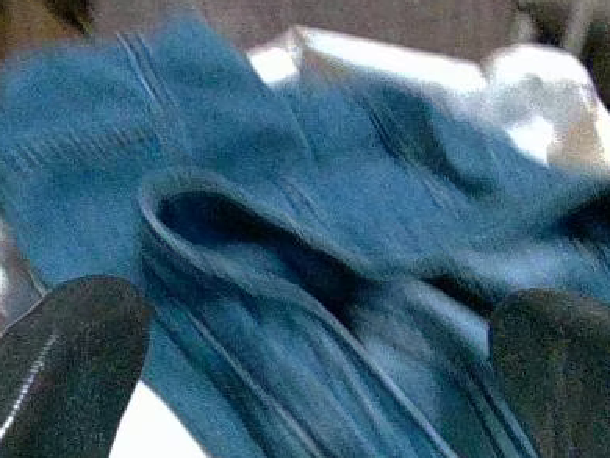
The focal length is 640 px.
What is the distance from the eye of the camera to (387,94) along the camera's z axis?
364 millimetres

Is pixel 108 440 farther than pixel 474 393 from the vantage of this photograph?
No

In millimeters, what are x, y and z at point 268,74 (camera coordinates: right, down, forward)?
(-21, -89, 369)

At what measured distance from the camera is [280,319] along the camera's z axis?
194 mm

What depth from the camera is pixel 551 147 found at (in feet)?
1.305

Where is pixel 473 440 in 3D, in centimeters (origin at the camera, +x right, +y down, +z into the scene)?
(4.9, 6.2, 18.9)

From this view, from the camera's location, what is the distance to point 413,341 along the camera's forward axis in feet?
0.706

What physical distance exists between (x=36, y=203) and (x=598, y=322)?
21.5cm

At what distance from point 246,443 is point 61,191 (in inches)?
5.17

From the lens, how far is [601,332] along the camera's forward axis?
0.079m

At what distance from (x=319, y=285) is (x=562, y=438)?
139mm

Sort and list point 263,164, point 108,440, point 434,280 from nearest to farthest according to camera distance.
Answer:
point 108,440 → point 434,280 → point 263,164

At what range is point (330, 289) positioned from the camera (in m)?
0.223

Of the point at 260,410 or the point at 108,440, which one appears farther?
the point at 260,410

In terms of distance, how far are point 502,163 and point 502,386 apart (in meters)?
0.225

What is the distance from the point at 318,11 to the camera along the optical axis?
21.85 inches

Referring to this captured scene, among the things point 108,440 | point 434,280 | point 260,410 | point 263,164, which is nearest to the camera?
point 108,440

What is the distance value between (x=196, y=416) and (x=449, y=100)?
10.47 inches

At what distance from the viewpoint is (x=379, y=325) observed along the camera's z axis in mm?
222

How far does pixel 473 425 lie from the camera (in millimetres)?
192

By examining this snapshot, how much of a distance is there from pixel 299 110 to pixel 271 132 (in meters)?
0.028

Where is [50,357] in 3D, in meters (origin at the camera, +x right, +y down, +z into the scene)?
(-0.029, 0.014, 0.070)

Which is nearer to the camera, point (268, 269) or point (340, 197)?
point (268, 269)
